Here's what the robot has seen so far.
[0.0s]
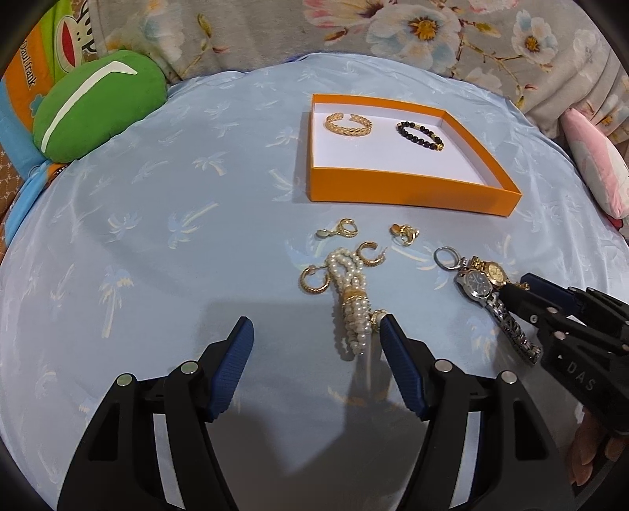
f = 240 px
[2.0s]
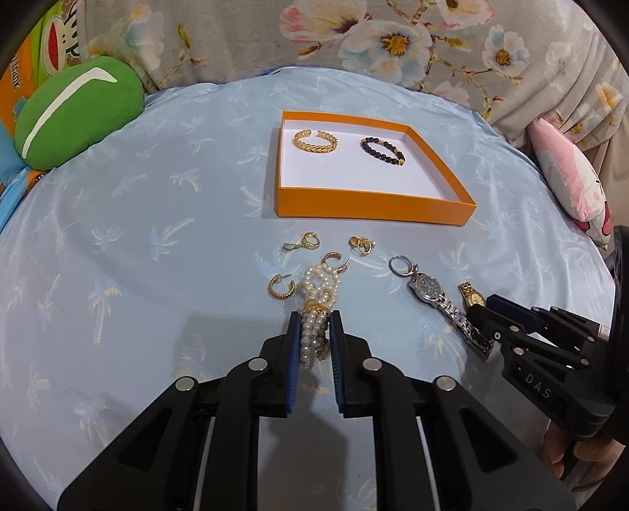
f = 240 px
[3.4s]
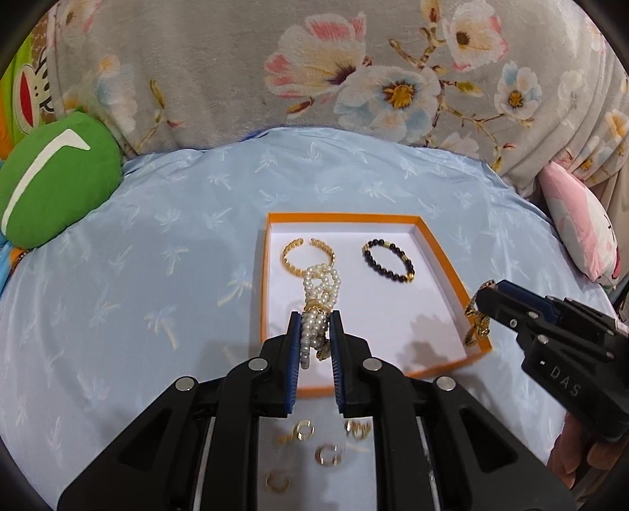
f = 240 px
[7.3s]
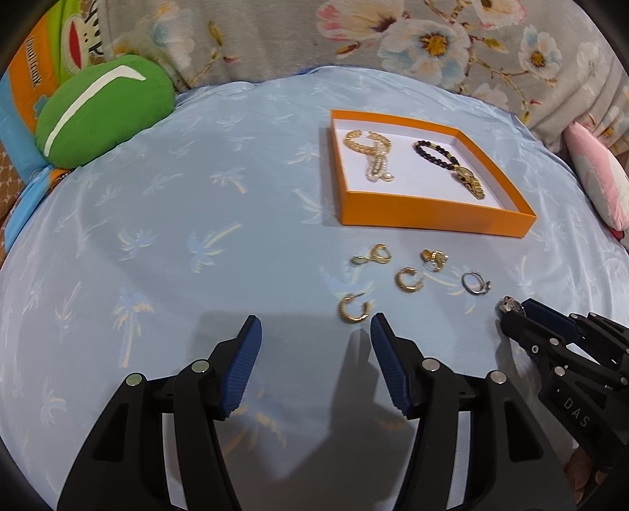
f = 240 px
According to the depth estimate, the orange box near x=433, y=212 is 0.171 metres from the camera.
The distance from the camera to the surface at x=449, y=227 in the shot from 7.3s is 0.182 metres.
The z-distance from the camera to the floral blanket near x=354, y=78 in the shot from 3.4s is 0.358 metres.
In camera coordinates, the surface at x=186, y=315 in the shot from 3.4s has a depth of 0.210 metres.
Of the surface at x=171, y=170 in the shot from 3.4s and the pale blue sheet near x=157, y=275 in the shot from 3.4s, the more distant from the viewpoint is the surface at x=171, y=170 in the shot from 3.4s.
